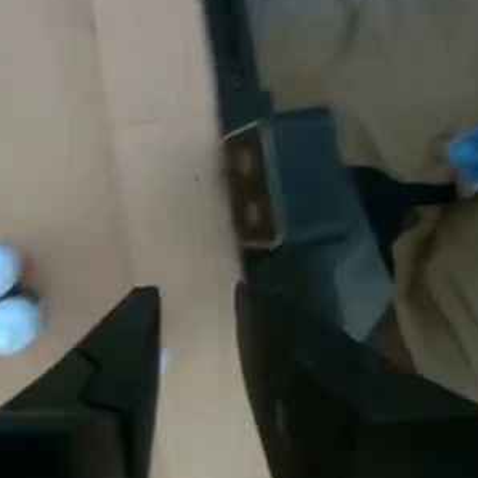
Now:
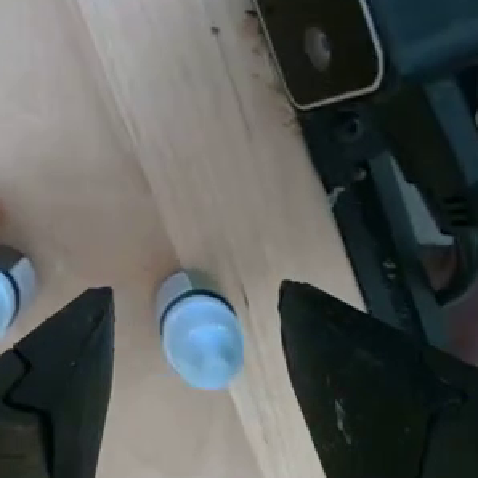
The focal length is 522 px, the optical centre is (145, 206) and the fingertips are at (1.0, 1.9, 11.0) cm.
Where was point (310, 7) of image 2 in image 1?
[252, 189]
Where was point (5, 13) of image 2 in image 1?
[68, 137]
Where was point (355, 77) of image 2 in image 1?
[267, 238]
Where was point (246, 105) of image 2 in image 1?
[206, 230]
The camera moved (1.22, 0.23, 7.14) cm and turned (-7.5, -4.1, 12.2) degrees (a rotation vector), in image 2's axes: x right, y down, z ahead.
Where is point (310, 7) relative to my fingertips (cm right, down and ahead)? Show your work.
Same point in image 1: (252, 189)
Lens distortion: small
With the camera's turn undone = (252, 189) rotated by (7.5, 4.1, -12.2) degrees = (280, 92)
Parallax in y = 92 − 7 = 85 px
Pixels from centre = 92 − 206 = -114 px
Depth = (focal length × move down − pixels from centre × move ahead) ÷ parallax = (522 × 0.23 − (-114) × 7.14) ÷ 85 = (120.06 − (-813.96)) ÷ 85 = 934.02 ÷ 85 = 11.0 cm
Right of the camera = (x − centre x) × depth ÷ focal length = (310 − 145) × 11.0 ÷ 522 = 3.5 cm
Down from the camera = (y − centre y) × depth ÷ focal length = (7 − 206) × 11.0 ÷ 522 = -4.2 cm
Offset = (right, down, depth) − fingertips = (3.5, -4.2, 11.0) − (1.0, 1.9, 11.0) = (2.5, -6.1, 0.0) cm
Between the fingers? no
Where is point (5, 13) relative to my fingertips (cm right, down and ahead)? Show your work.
Same point in image 1: (68, 137)
Lens distortion: small
With the camera's turn undone = (68, 137) rotated by (7.5, 4.1, -12.2) degrees = (84, 82)
Parallax in x = 84 − 5 = 79 px
Pixels from centre = 84 − 145 = -61 px
Depth = (focal length × move right − pixels from centre × move ahead) ÷ parallax = (522 × 1.22 − (-61) × 7.14) ÷ 79 = (636.84 − (-435.54)) ÷ 79 = 1072.38 ÷ 79 = 13.6 cm
Right of the camera = (x − centre x) × depth ÷ focal length = (5 − 145) × 13.6 ÷ 522 = -3.6 cm
Down from the camera = (y − centre y) × depth ÷ focal length = (13 − 206) × 13.6 ÷ 522 = -5.0 cm
Offset = (right, down, depth) − fingertips = (-3.6, -5.0, 13.6) − (1.0, 1.9, 11.0) = (-4.6, -6.9, 2.6) cm
Between the fingers? no
